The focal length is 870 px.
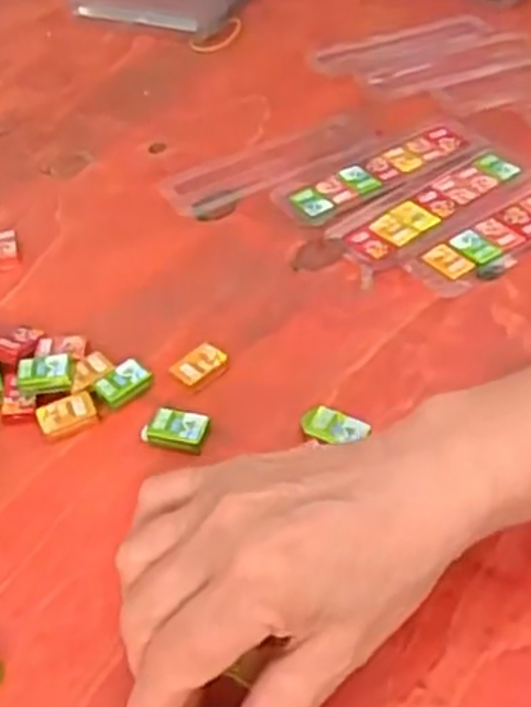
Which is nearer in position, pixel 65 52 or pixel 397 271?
pixel 397 271

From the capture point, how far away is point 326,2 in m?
0.697

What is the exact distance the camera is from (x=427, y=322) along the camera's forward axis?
0.437 metres

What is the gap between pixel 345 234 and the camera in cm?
48.0

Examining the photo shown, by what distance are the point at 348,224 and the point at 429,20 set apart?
248 millimetres

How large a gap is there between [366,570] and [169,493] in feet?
0.269

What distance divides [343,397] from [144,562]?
13.9cm

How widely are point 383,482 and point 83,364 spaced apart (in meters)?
0.190

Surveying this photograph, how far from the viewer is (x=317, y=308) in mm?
450

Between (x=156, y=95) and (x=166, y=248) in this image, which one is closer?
(x=166, y=248)

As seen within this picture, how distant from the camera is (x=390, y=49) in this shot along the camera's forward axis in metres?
0.619

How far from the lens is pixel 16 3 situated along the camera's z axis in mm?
745

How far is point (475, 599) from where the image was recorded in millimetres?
336

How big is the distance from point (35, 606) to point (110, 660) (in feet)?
0.132

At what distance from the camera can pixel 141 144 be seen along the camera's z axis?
0.569 meters

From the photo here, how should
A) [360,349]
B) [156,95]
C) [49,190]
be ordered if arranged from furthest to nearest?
[156,95] → [49,190] → [360,349]

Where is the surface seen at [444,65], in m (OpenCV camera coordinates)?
(0.124, -0.200, 0.593)

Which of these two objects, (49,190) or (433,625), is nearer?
(433,625)

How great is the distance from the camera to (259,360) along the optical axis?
1.406 feet

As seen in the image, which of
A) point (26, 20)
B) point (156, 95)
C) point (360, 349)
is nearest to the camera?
point (360, 349)

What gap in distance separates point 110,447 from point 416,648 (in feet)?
0.524

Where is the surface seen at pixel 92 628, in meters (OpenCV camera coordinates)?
(-0.066, 0.105, 0.340)

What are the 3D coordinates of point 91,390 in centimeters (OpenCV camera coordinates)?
(-8.3, 1.7, 41.4)
